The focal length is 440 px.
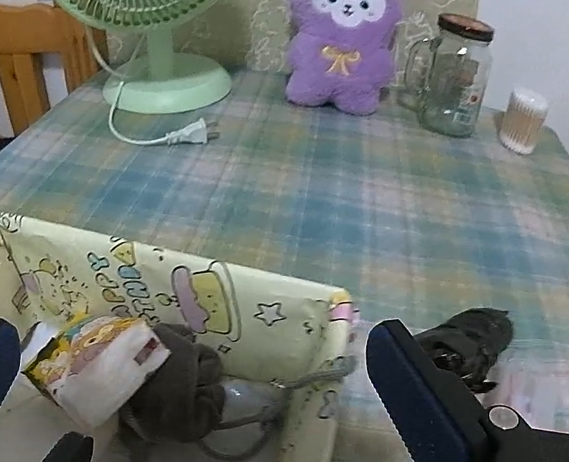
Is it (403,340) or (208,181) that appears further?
(208,181)

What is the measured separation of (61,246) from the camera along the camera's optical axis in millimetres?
198

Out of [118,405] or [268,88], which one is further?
[268,88]

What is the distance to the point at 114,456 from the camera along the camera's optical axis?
19.2 cm

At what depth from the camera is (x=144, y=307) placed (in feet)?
0.70

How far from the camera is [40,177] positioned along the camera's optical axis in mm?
386

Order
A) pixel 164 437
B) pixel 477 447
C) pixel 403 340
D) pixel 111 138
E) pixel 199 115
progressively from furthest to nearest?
pixel 199 115
pixel 111 138
pixel 164 437
pixel 403 340
pixel 477 447

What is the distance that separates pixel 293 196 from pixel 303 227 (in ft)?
0.14

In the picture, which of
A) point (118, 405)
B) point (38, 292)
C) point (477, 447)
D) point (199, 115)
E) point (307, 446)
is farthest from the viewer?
point (199, 115)

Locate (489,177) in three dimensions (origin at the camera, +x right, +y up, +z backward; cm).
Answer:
(23.6, 5.5, -46.0)

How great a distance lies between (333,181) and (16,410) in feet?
1.10

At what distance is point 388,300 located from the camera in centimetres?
31.6

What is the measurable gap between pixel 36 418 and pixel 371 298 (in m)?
0.23

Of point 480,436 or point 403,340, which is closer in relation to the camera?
point 480,436

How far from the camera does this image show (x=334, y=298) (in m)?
0.19

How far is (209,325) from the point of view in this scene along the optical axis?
0.686 feet

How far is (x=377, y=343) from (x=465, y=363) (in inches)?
5.79

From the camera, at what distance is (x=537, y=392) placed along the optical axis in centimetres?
23.6

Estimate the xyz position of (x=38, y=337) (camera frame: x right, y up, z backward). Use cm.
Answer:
(-15.4, -7.2, -24.4)

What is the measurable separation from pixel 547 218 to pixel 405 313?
233 mm

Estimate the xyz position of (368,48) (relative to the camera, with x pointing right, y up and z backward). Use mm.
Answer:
(108, 214, -491)

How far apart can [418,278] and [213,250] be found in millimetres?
164

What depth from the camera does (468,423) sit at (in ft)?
0.25
